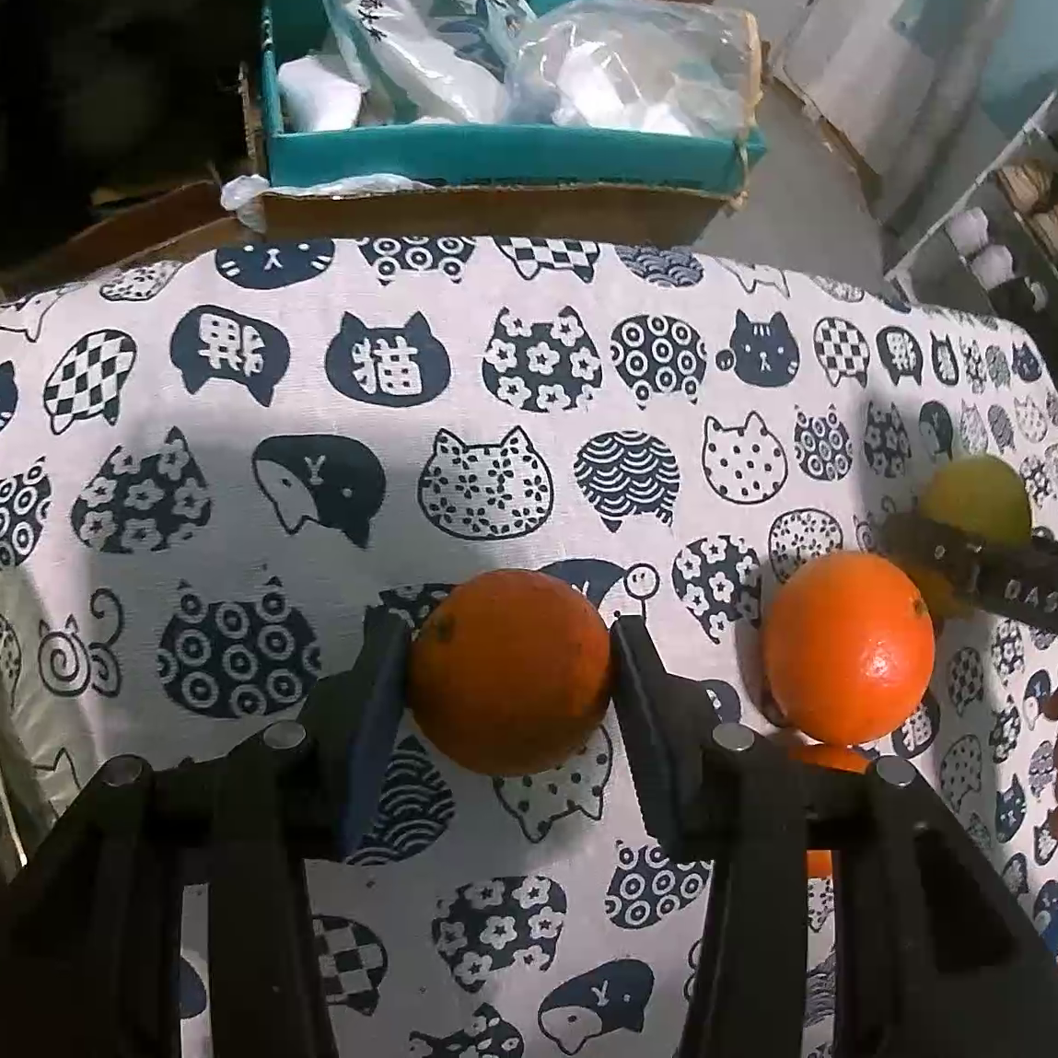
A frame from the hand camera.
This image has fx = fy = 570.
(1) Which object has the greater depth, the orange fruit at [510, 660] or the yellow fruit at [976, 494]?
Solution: the yellow fruit
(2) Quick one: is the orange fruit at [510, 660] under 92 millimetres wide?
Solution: yes
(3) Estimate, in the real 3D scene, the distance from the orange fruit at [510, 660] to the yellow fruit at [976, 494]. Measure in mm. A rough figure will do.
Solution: 210 millimetres
